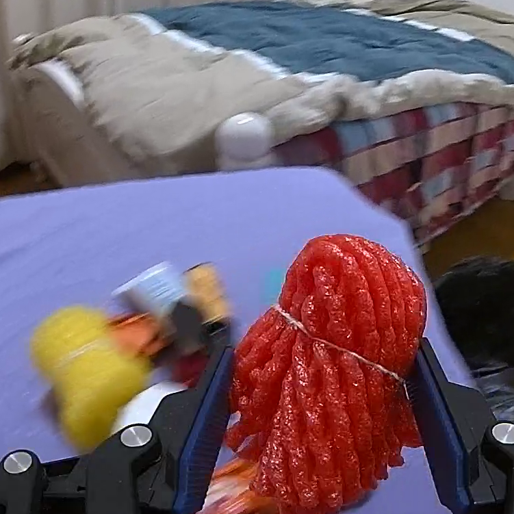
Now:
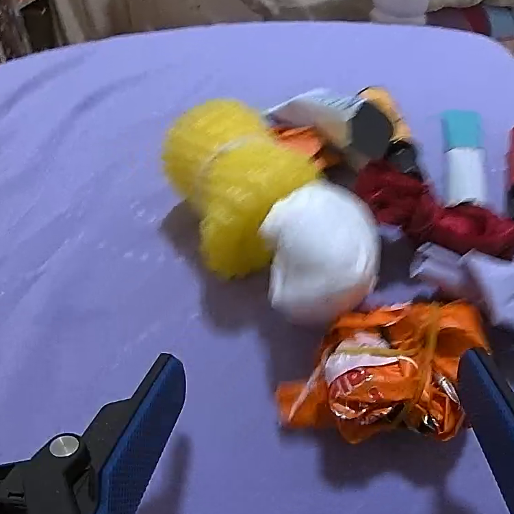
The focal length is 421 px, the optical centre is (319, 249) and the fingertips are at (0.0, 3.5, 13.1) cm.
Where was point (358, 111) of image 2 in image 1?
[176, 306]
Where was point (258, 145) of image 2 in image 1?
[96, 354]
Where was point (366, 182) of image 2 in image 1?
[185, 369]
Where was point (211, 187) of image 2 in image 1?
[67, 386]
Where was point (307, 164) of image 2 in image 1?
[136, 362]
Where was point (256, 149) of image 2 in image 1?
[94, 358]
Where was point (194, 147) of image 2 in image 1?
[52, 350]
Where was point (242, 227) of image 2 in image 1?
[93, 420]
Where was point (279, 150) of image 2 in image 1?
[112, 358]
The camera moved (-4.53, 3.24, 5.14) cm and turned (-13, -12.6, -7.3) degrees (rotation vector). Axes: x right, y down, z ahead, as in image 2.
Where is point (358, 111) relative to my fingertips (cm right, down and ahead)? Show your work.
Same point in image 1: (176, 306)
Lens distortion: too large to triangulate
Estimated depth ~ 17.4 cm
Right of the camera ~ 1.7 cm
Down from the camera ~ -6.0 cm
From the fingertips = (right, down, depth) - fingertips = (1.7, -6.0, 17.4) - (0.0, 3.5, 13.1) = (1.7, -9.5, 4.3) cm
If I closed now, would that point be between the fingertips? no
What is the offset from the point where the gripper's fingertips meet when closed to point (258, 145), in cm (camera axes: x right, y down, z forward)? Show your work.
Same point in image 1: (96, 354)
Lens distortion: too large to triangulate
Estimated depth ~ 15.2 cm
Right of the camera ~ -2.3 cm
Down from the camera ~ -3.9 cm
From the fingertips = (right, down, depth) - fingertips = (-2.3, -3.9, 15.2) - (0.0, 3.5, 13.1) = (-2.3, -7.4, 2.1) cm
If I closed now, would that point be between the fingertips? no
